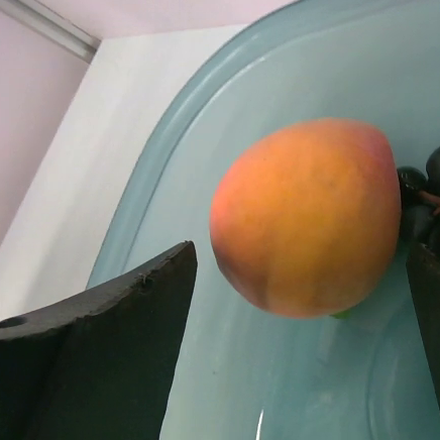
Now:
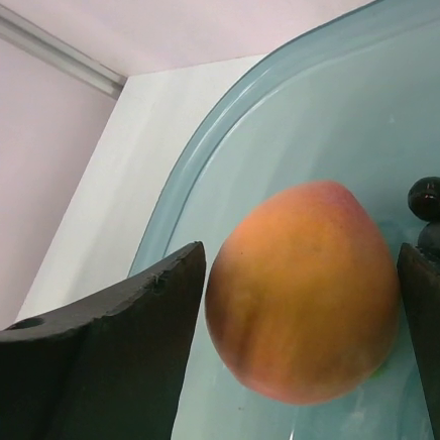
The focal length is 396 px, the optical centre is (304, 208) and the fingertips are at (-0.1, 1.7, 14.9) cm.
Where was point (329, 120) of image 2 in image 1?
[313, 94]
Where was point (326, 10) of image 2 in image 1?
out of view
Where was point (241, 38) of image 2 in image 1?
[227, 6]
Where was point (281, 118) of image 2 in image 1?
[265, 89]
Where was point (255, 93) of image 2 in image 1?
[243, 58]
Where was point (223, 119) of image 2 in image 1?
[207, 83]
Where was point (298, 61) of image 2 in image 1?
[288, 32]
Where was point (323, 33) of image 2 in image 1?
[314, 2]
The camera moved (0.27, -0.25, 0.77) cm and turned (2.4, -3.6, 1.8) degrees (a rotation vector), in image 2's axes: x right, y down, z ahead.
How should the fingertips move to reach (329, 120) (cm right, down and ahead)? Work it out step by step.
Match in image 1: (313, 94)
Lens distortion: small
Without the rotation = (313, 94) rotated by (-2.4, 3.6, -1.8) degrees = (334, 111)
Parallax in y = 111 - 120 = -9 px, too small to triangulate
Depth by eye: about 23.4 cm
Right of the camera = (x - centre x) * depth / focal length = (329 - 304) * 23.4 / 396 = 1.5 cm
Down from the camera = (y - centre y) * depth / focal length = (120 - 208) * 23.4 / 396 = -5.2 cm
Offset = (right, down, depth) - fingertips = (1.5, -5.2, 23.4) - (-0.1, 1.7, 14.9) = (1.6, -6.9, 8.5) cm
Between the fingers? no
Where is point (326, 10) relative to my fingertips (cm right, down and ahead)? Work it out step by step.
Match in image 1: out of view, so can't triangulate
Depth by eye: about 23.6 cm
Right of the camera = (x - centre x) * depth / focal length = (326 - 304) * 23.6 / 396 = 1.3 cm
Down from the camera = (y - centre y) * depth / focal length = (10 - 208) * 23.6 / 396 = -11.8 cm
Offset = (right, down, depth) - fingertips = (1.3, -11.8, 23.6) - (-0.1, 1.7, 14.9) = (1.4, -13.5, 8.7) cm
Between the fingers? no
